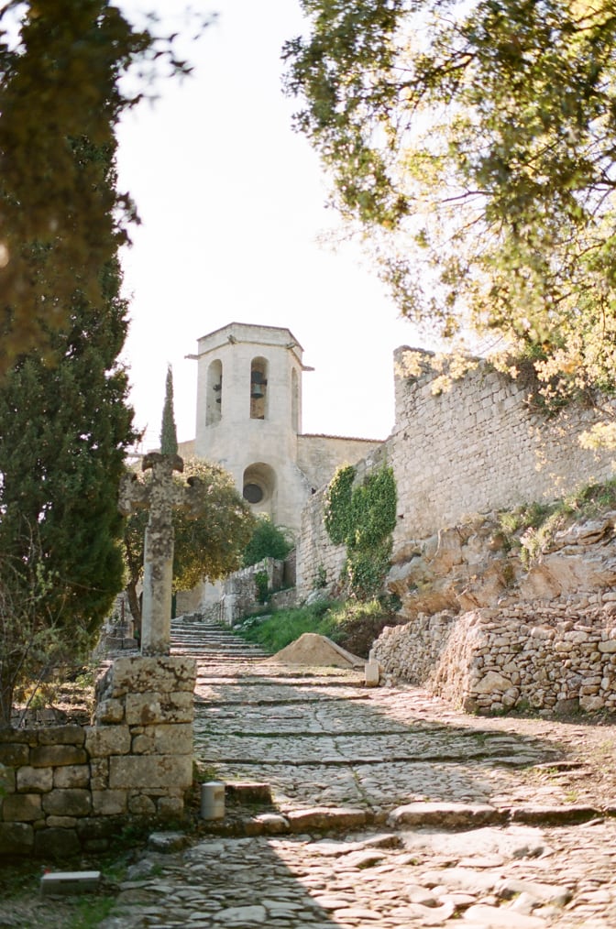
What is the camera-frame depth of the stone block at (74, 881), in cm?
468.4
